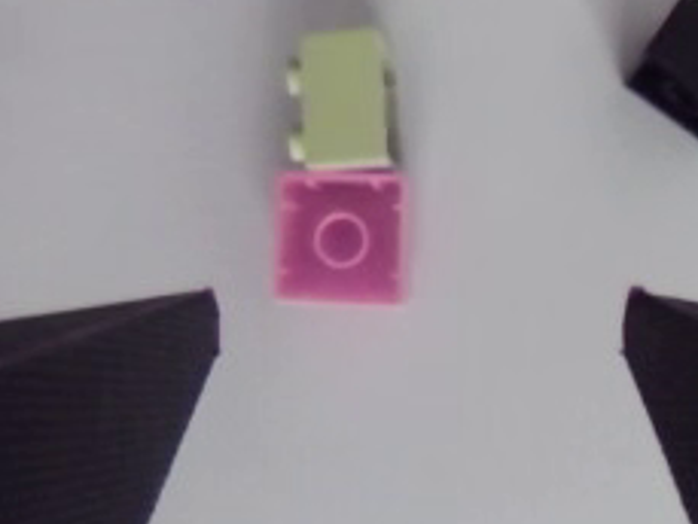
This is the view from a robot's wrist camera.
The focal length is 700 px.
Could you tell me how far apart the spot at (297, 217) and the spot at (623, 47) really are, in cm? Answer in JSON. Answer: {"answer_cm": 9.9}
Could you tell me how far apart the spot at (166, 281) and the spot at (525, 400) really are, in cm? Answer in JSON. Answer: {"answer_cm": 10.6}
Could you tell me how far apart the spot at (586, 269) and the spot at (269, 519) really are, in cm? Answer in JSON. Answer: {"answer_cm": 11.5}
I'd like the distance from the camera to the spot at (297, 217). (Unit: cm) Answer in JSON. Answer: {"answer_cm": 17.1}
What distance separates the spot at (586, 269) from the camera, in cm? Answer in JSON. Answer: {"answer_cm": 17.6}
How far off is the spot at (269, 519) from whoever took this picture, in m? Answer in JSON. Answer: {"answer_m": 0.194}
